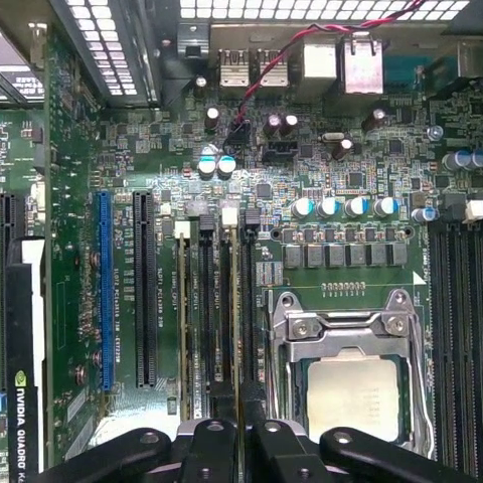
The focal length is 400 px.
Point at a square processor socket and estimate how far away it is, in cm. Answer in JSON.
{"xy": [351, 389], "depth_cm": 18.5}
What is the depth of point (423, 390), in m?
0.188
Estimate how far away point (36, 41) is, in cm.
12.6
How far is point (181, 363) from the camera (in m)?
0.180
